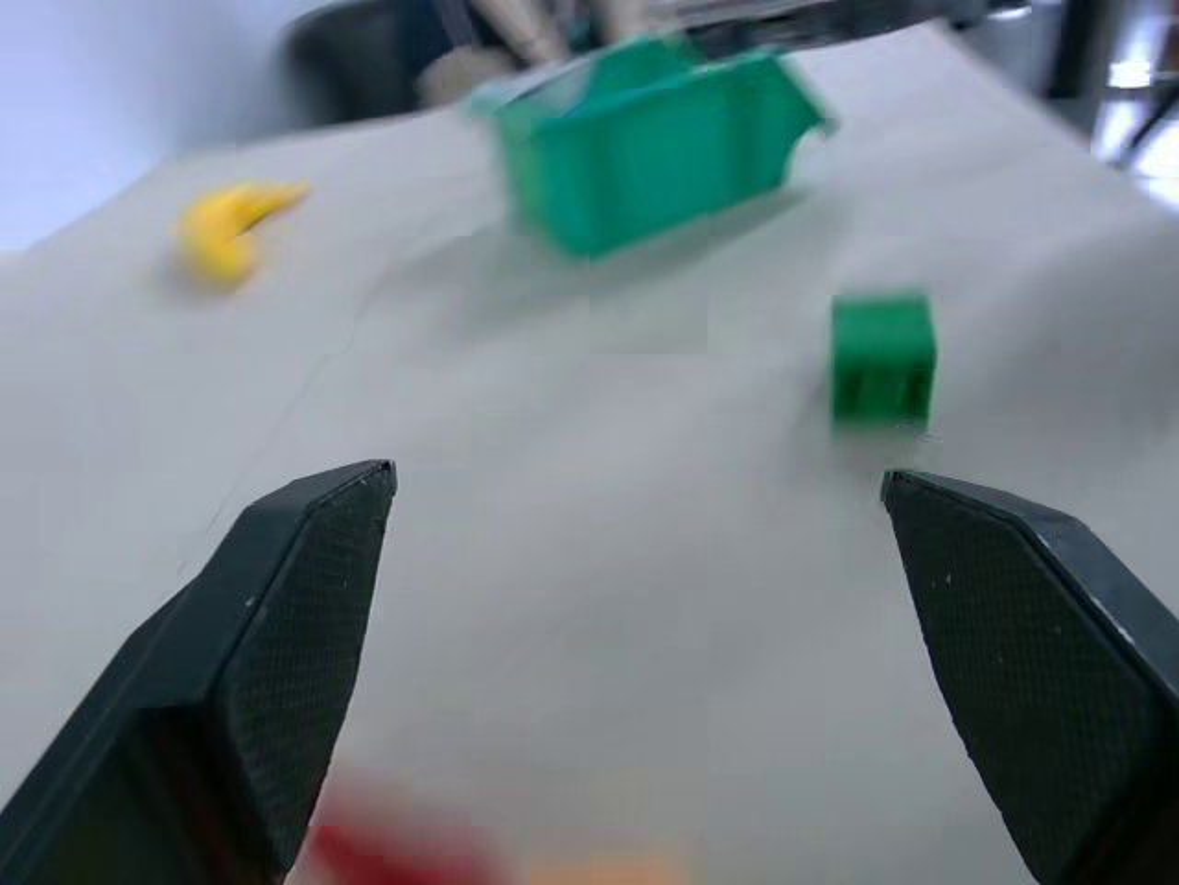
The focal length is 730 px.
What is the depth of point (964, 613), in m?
0.082
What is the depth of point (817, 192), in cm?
42.1
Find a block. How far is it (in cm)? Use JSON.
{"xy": [883, 360], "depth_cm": 24.0}
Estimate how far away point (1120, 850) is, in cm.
6.0
